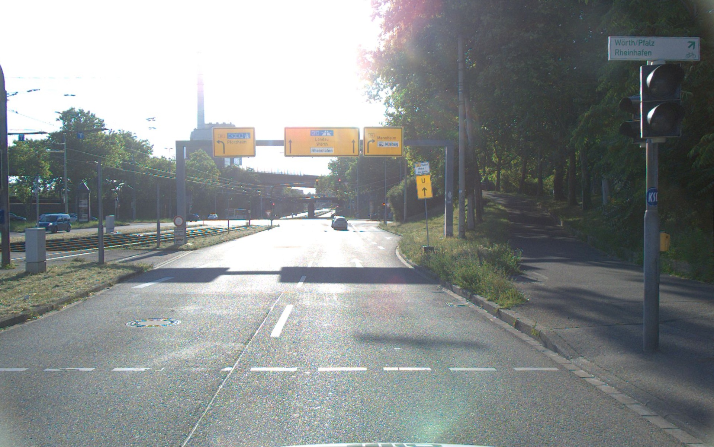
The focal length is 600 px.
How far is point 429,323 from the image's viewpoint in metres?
9.01

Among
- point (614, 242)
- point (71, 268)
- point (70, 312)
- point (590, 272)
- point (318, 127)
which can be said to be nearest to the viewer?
point (70, 312)

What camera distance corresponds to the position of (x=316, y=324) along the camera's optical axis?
29.1 ft

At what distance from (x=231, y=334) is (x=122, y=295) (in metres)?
5.33

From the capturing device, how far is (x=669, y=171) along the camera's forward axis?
51.3 feet

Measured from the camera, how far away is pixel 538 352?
280 inches

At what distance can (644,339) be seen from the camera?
23.3 feet

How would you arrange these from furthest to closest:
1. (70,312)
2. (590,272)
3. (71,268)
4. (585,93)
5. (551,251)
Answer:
(585,93)
(551,251)
(71,268)
(590,272)
(70,312)

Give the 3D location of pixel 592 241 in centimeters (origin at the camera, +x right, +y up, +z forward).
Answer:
(960, -88, 2515)

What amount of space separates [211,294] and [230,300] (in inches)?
43.8

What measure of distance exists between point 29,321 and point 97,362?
3207 millimetres

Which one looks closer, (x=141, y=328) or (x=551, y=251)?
(x=141, y=328)

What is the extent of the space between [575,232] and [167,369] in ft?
98.6

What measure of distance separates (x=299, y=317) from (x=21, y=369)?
4222 mm

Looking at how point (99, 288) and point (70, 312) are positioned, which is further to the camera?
point (99, 288)

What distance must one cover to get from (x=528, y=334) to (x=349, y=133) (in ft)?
93.4

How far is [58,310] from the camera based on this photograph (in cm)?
1013

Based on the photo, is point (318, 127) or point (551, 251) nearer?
point (551, 251)

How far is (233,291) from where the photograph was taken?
13019mm

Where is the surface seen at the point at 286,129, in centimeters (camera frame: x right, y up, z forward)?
(-452, 509, 3566)

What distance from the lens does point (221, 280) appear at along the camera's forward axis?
1531cm

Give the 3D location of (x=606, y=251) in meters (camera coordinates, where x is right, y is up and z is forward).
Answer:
(8.43, -1.06, 20.76)

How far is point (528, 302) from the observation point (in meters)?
10.2
